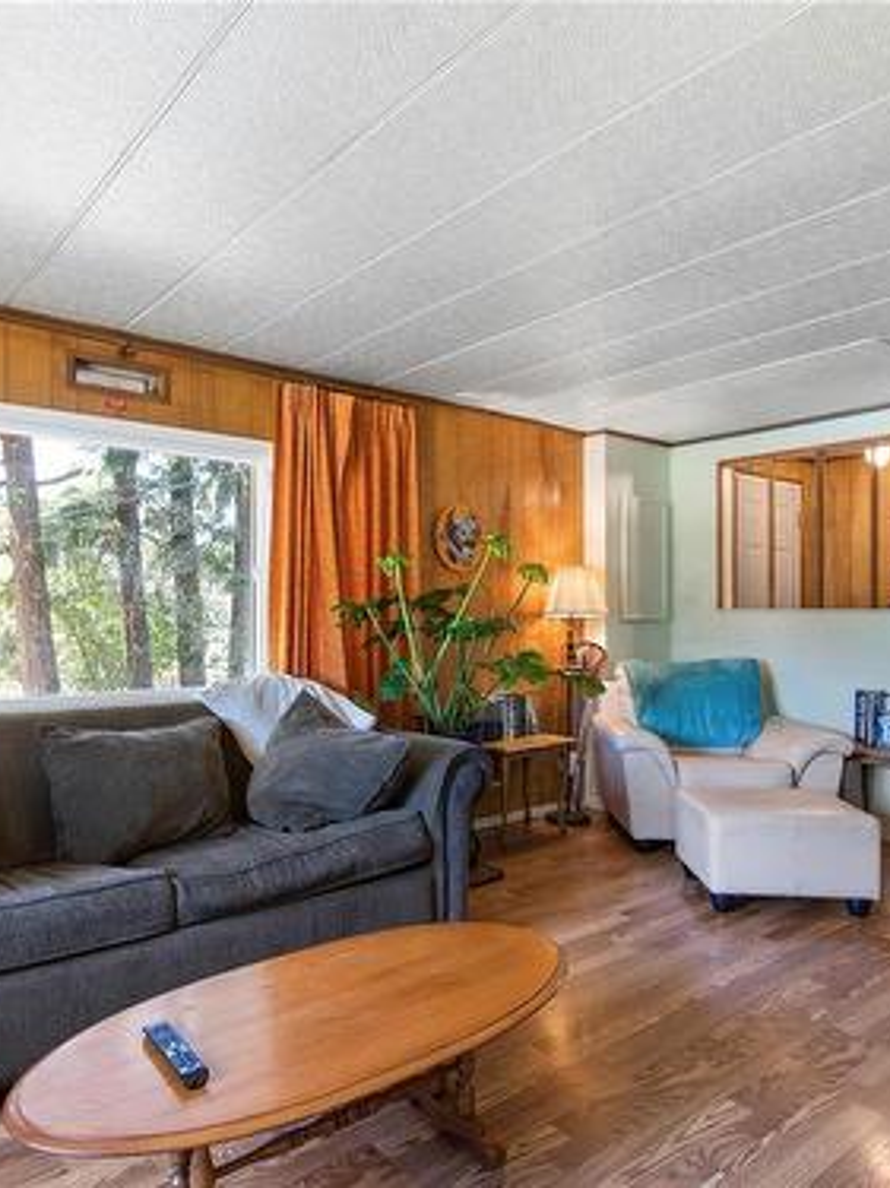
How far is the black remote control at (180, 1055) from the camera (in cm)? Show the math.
Edge pixels: (149, 1022), (203, 1087)
Actual size across the line of sight ≈ 14.1 cm
Size in the image = √((203 − 149)² + (1087 − 1022)²) = 85 px
Focal length ≈ 820 px
Depth = focal length × actual size ÷ size in the image = 820 × 14.1 ÷ 85 = 136.0 cm
